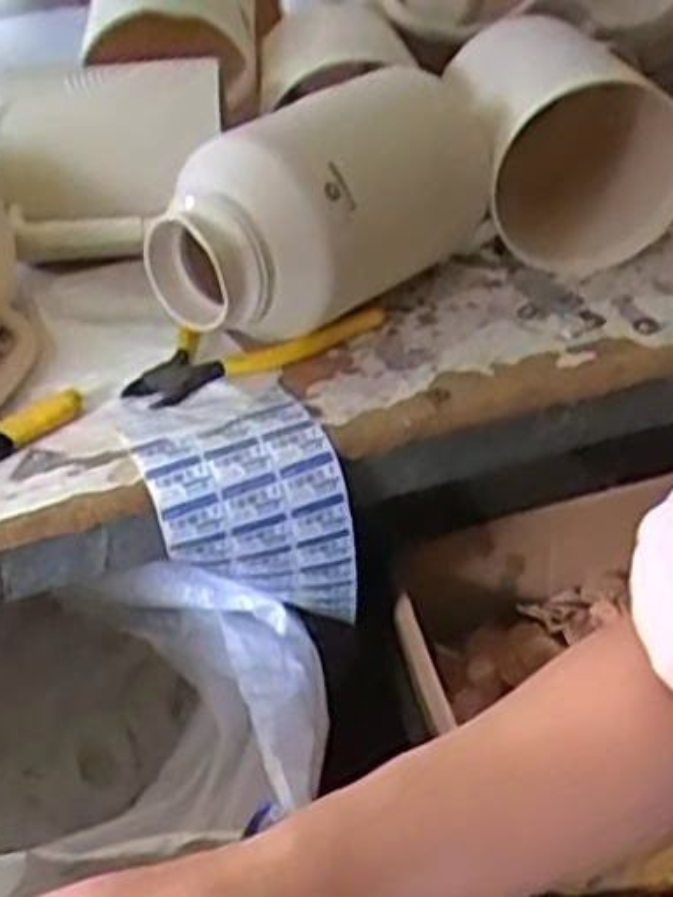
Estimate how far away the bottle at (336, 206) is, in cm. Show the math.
Edges: (152, 290), (480, 126)
Real size ≈ 23.2 cm
Size in the image = √((480 - 152)² + (290 - 126)²) = 367 px
Focal length ≈ 1170 px
Depth = focal length × real size / size in the image = 1170 × 23.2 / 367 = 74.0 cm
